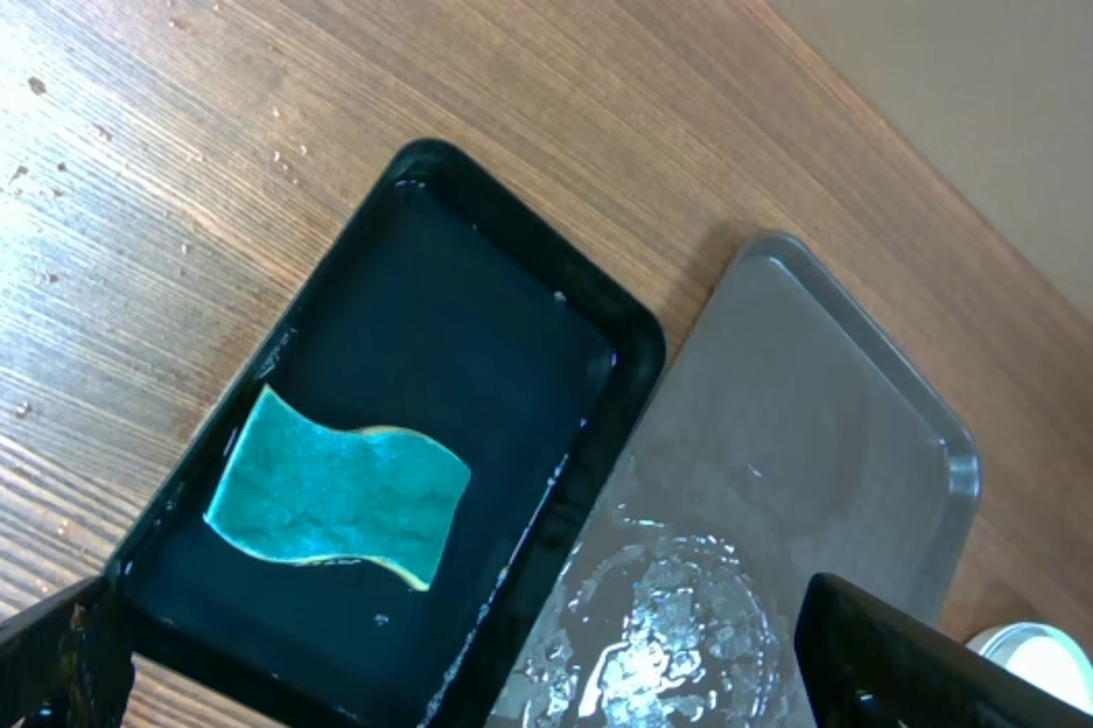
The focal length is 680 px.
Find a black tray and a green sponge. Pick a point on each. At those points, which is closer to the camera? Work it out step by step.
Black tray: at (459, 334), depth ≈ 37.3 cm
Green sponge: at (330, 494), depth ≈ 31.2 cm
Compare the depths: 31.2 < 37.3
Closer: green sponge
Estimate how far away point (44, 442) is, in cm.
29.2
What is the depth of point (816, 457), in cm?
47.3
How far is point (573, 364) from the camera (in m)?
0.400
